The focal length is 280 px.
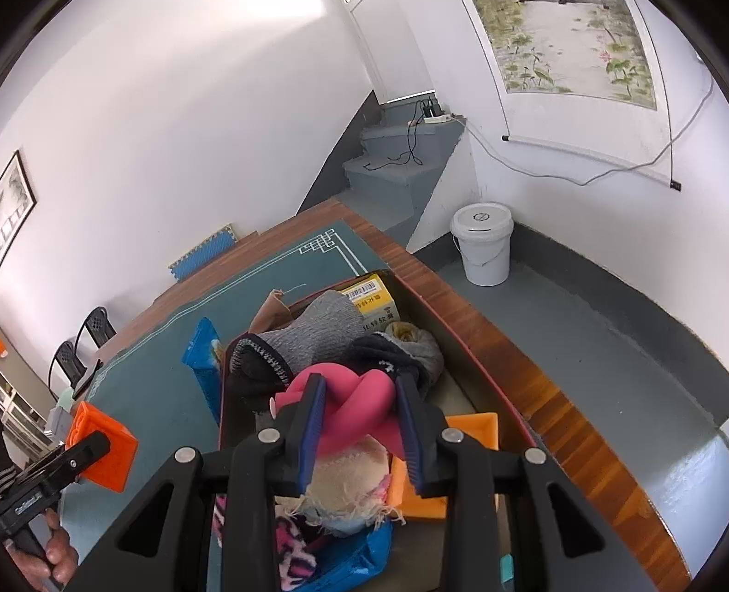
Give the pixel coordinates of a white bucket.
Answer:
(482, 244)

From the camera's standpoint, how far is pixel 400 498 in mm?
105

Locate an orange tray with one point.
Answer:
(475, 428)

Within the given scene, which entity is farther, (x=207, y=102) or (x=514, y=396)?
(x=207, y=102)

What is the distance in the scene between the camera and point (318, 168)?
6.196 feet

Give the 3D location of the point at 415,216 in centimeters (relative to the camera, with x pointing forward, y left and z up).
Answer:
(134.8, -25.1, 39.7)

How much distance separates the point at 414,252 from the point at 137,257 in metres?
1.95

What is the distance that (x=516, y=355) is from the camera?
0.20m

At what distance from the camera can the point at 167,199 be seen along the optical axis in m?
1.53

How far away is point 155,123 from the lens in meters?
1.23

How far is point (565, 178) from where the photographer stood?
801 millimetres

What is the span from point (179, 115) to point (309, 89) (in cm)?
91.6

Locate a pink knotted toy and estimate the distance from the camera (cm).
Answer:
[352,409], 9.8 cm

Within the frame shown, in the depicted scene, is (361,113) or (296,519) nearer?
(296,519)

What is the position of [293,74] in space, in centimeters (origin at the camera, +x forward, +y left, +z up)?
(146.1, 47.1, 154.2)

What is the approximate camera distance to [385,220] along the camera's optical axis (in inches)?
55.17

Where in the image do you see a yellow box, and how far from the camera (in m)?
[371,299], 0.227 m

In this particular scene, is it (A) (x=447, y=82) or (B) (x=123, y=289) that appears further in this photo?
(B) (x=123, y=289)

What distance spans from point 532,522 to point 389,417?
0.07 meters

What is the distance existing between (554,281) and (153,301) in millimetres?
2666

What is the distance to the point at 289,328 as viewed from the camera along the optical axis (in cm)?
16.6
